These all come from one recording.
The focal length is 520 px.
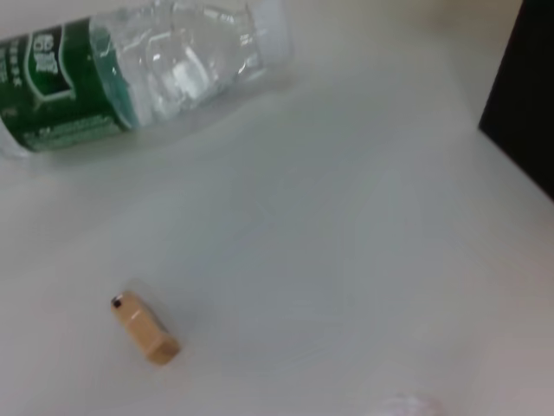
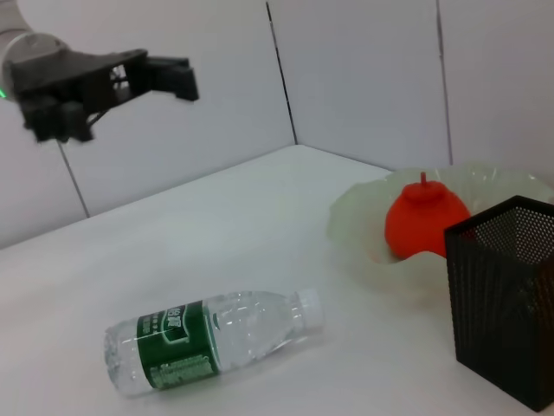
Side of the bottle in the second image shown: left.
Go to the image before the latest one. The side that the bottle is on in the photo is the left.
